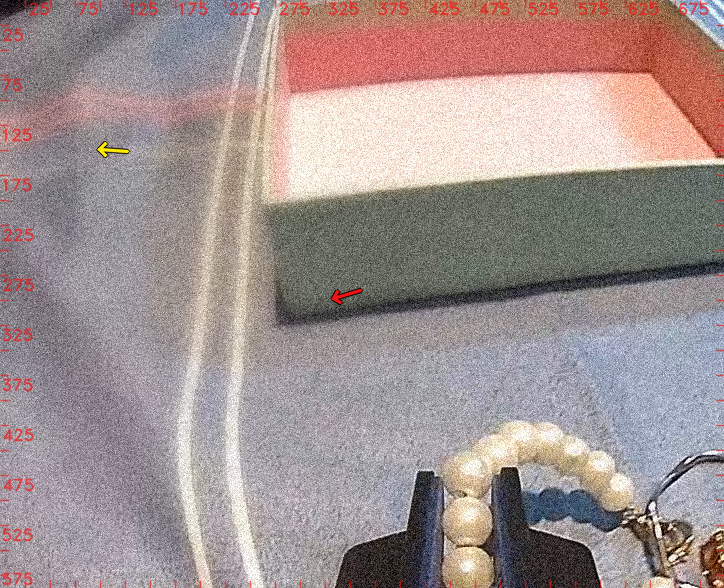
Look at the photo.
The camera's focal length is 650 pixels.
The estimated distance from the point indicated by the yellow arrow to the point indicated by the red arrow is 155 mm.
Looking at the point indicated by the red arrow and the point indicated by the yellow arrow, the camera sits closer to the point indicated by the red arrow.
